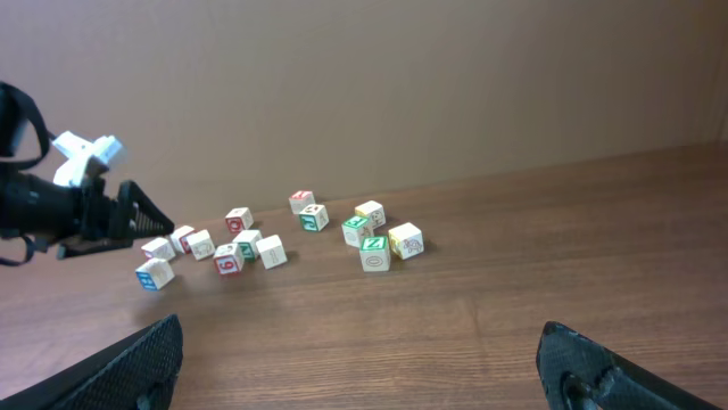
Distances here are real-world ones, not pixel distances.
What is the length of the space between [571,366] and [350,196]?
0.57 meters

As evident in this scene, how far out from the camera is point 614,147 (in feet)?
1.91

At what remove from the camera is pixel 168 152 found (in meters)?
0.62

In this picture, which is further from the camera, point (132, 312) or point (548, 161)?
point (548, 161)

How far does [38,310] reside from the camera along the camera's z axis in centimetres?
49.8

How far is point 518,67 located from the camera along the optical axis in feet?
1.76

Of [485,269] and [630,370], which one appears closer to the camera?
[630,370]

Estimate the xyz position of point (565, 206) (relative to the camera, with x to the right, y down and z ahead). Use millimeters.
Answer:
(269, 4, 480)

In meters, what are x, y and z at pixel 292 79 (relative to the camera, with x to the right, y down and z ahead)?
(-0.102, -0.189, 0.559)

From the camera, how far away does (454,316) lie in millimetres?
347

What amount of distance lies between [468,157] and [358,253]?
0.851ft

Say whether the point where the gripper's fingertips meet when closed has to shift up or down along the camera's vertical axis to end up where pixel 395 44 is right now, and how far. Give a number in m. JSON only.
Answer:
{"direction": "up", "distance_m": 0.264}

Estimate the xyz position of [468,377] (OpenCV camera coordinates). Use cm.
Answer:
(8.4, 13.5, 28.6)

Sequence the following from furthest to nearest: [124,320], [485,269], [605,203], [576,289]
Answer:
[605,203] → [124,320] → [485,269] → [576,289]

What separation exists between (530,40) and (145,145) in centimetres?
62.6

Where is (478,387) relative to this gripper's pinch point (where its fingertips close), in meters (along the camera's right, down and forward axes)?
(0.089, 0.104, 0.182)

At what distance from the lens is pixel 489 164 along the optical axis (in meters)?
0.61

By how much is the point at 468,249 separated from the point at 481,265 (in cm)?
3.6

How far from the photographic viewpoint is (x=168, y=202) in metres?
0.66

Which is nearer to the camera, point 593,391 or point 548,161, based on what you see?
point 593,391

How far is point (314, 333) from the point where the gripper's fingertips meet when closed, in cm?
28.7

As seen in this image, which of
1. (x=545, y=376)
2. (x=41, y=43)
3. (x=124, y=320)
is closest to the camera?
(x=545, y=376)

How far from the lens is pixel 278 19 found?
52.3cm

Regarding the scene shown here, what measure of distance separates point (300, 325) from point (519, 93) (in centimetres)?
45.3

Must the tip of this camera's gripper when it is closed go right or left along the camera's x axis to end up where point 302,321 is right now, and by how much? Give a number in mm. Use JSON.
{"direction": "left", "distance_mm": 60}

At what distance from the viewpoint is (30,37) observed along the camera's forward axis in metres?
0.55

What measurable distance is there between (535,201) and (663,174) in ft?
0.60
